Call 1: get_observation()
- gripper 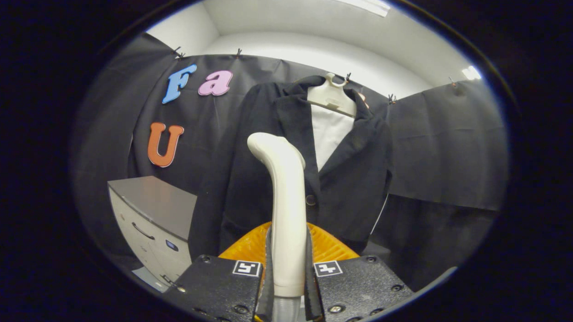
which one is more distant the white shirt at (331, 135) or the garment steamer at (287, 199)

The white shirt

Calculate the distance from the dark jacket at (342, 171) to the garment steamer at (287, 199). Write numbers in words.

Twenty centimetres

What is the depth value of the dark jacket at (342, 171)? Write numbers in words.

Twenty-eight centimetres

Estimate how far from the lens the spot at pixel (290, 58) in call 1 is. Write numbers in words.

Seventy-nine centimetres

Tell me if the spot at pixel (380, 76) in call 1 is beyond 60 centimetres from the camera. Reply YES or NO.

YES

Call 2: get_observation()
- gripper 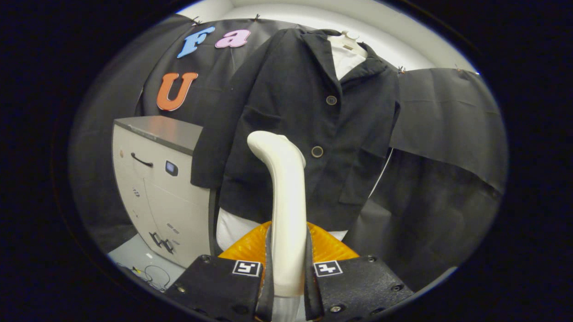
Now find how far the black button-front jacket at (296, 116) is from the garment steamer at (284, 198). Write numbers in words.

Twenty centimetres

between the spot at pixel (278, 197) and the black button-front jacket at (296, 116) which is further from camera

The black button-front jacket at (296, 116)

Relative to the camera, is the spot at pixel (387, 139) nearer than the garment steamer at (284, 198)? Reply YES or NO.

NO

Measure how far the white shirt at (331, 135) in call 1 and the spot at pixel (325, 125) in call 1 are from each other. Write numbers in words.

Three centimetres

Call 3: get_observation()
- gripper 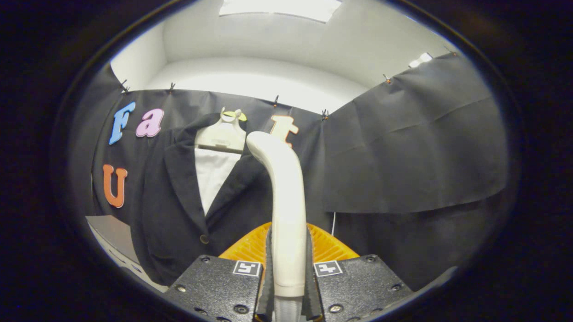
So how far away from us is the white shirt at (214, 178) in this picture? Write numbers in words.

Twenty-eight centimetres

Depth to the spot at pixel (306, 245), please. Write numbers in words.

Nine centimetres

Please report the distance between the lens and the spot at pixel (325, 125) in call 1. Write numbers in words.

Thirty centimetres

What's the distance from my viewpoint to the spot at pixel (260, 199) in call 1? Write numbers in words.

Twenty-five centimetres

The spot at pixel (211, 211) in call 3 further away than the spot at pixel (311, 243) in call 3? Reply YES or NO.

YES

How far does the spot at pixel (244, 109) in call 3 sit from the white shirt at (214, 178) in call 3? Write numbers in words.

Seventy-two centimetres

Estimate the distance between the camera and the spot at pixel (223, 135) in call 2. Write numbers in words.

Twenty-six centimetres

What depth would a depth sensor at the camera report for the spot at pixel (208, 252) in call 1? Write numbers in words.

Twenty-one centimetres

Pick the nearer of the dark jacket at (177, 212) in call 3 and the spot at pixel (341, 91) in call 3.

The dark jacket at (177, 212) in call 3

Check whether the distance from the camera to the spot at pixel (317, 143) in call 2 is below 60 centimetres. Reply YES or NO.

YES

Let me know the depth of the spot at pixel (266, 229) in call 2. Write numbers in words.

Eleven centimetres

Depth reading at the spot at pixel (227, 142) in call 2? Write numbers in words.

Twenty-six centimetres

